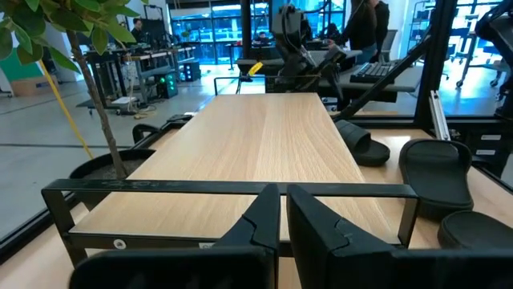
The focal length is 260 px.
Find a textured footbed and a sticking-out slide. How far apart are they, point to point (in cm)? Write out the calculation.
Textured footbed: at (470, 229), depth: about 31.0 cm
Sticking-out slide: at (435, 160), depth: about 46.3 cm
Offset across the image: about 9.8 cm
Depth offset = 46.3 - 31.0 = 15.3 cm
Total distance = sqrt(offset across the image^2 + depth offset^2) = sqrt(9.8^2 + 15.3^2) = 18.2 cm
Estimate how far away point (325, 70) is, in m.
0.569
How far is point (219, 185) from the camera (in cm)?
14.1
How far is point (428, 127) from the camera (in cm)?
69.6
